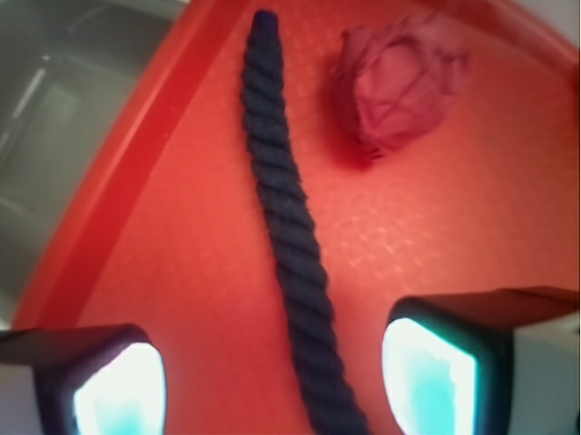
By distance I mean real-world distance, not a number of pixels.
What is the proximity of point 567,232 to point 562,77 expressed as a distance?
3.04 inches

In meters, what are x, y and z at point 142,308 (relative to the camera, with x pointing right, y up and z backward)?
(-0.051, -0.033, -0.113)

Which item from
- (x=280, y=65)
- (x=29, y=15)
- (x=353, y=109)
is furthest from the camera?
(x=29, y=15)

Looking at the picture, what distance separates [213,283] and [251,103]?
0.239ft

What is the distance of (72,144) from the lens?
0.192 meters

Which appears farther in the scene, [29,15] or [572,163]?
[29,15]

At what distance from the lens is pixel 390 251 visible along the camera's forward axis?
116 millimetres

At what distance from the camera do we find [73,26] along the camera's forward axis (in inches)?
6.81

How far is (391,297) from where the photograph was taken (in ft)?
0.372

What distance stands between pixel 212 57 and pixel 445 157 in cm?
10.7

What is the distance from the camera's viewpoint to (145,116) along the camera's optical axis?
11.2 centimetres

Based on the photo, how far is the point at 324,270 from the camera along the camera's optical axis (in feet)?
0.363

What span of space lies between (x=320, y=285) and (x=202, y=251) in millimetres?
47

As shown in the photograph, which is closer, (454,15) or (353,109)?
(353,109)

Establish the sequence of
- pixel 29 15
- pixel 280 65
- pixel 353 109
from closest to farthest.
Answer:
pixel 353 109 → pixel 280 65 → pixel 29 15

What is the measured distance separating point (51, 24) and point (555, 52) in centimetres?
28.9

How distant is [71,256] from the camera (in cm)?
10.6

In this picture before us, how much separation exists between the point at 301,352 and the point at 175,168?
8.6cm

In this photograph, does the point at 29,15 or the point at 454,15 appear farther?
the point at 29,15

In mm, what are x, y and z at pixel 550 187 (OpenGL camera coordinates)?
(120, 15, -120)

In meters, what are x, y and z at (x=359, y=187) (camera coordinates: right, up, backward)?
(0.033, 0.014, -0.120)

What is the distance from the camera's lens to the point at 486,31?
5.11 inches

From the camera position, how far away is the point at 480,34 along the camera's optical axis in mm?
130
